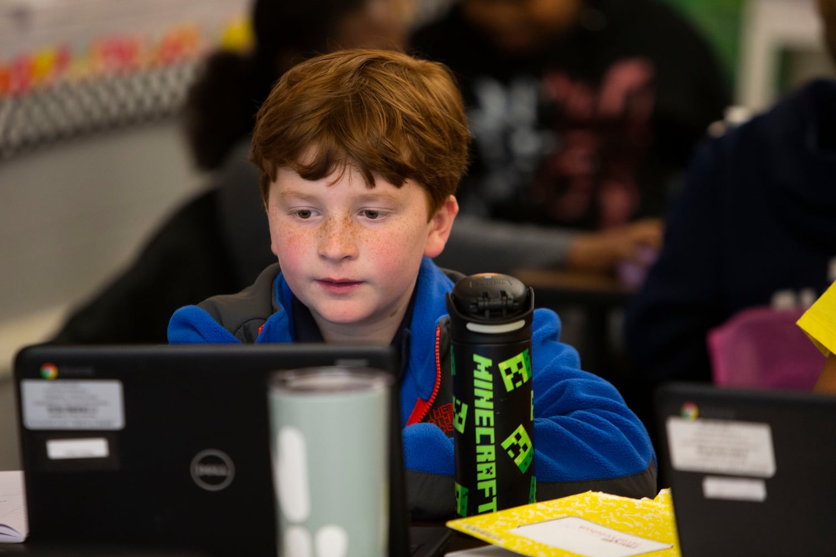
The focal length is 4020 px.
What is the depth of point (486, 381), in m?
2.449
